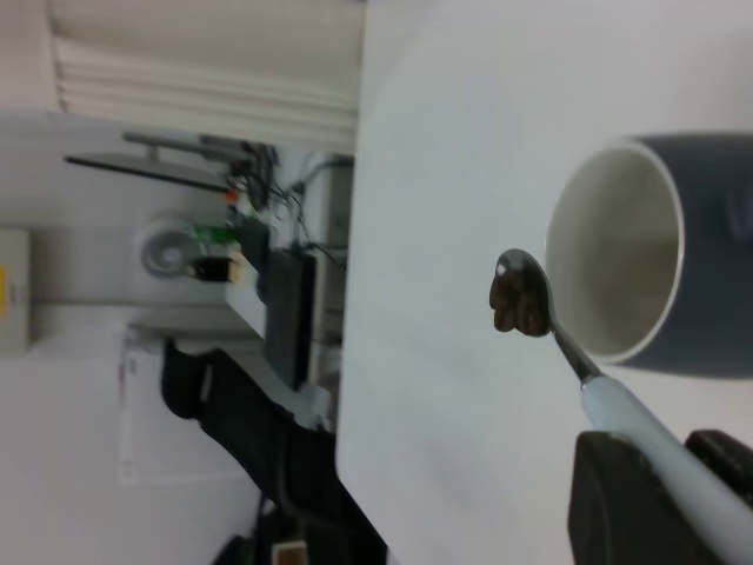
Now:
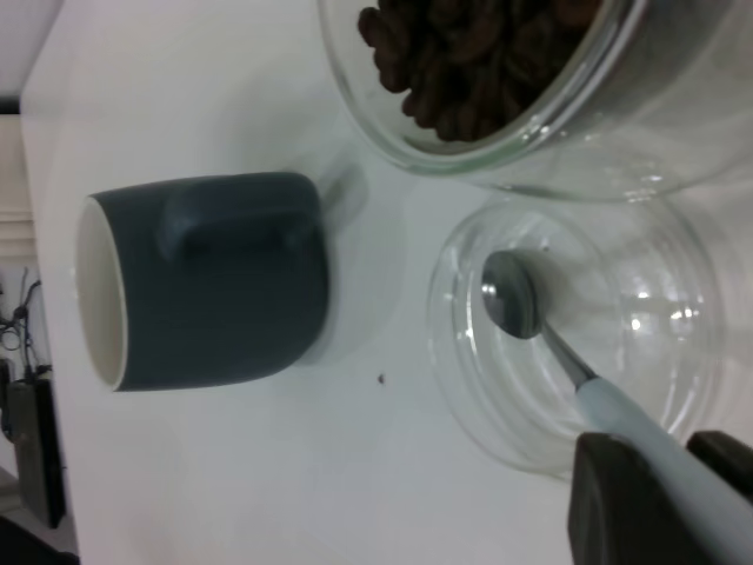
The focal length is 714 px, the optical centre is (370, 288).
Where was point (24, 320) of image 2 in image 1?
[299, 196]
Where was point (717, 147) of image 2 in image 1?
out of view
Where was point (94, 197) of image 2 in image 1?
[644, 142]
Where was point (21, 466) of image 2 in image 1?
[271, 327]
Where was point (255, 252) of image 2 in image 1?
out of view
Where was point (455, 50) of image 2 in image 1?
out of view
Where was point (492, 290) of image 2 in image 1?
out of view
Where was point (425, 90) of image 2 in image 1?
out of view
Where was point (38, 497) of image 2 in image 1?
[284, 360]
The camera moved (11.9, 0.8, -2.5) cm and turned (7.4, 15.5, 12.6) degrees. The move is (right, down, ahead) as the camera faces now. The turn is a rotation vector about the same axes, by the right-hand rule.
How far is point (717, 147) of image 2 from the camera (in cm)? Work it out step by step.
Match in image 1: out of view, so can't triangulate
Estimated depth ~ 16.4 cm
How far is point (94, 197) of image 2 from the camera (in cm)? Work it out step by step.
Match in image 1: (644, 142)
Lens distortion: small
Corrected for the turn = (644, 142) rotated by (-7.4, -15.5, -12.6) degrees = (412, 210)
Disparity in x = 412 - 94 = 318 px
Pixels from centre = 412 - 370 = 42 px
Depth = (focal length * move right - pixels from centre * move ahead) / disparity = (714 * 11.9 - 42 * (-2.5)) / 318 = (8496.6 - (-105)) / 318 = 8601.6 / 318 = 27.0 cm
